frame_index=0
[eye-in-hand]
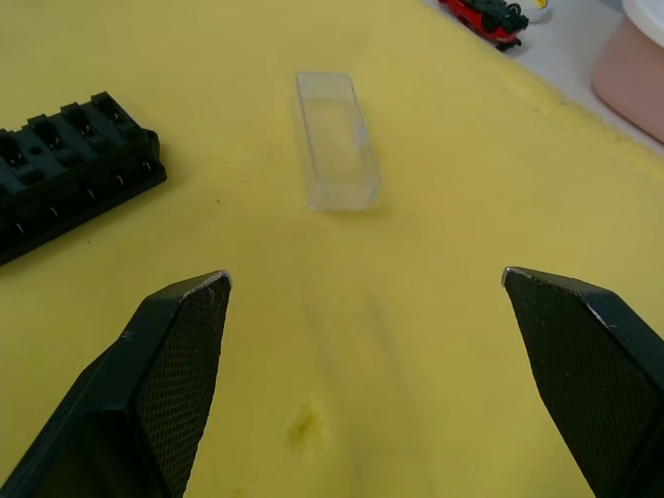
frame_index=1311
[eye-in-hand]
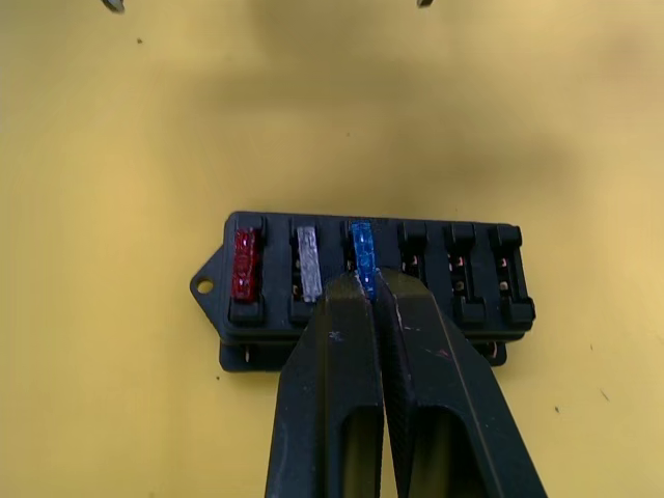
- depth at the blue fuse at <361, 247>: 0.109 m
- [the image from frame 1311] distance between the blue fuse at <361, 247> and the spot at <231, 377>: 0.052 m
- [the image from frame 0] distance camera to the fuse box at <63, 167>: 0.168 m
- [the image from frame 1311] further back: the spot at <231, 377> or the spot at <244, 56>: The spot at <244, 56>
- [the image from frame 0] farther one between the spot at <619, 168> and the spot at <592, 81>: The spot at <592, 81>
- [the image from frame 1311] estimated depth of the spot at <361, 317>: 0.072 m
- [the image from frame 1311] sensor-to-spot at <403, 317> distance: 0.071 m
